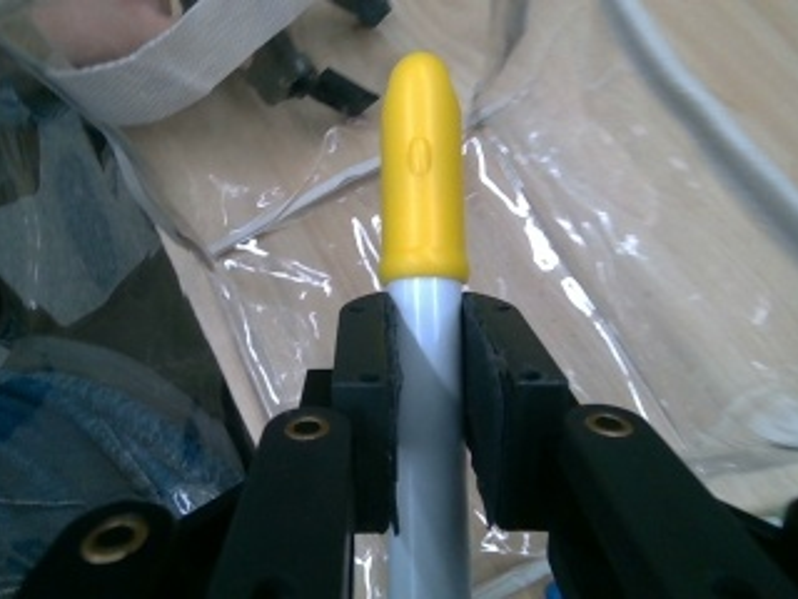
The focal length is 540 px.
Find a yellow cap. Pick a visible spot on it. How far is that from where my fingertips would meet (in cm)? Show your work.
Where the fingertips would meet: at (421, 331), depth: about 11.2 cm
Yellow cap: at (425, 248), depth: about 11.7 cm
Ahead = object depth - fingertip depth = 11.7 - 11.2 = 0.5 cm
Right of the fingertips: about 0.1 cm
Down from the fingertips: about -1.7 cm
Straight-line distance = sqrt(ahead^2 + right^2 + down^2) = sqrt(0.5^2 + 0.1^2 + (-1.7)^2) = 1.8 cm
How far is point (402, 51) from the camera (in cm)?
37.2
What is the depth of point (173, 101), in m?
0.185
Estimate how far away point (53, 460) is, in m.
0.288
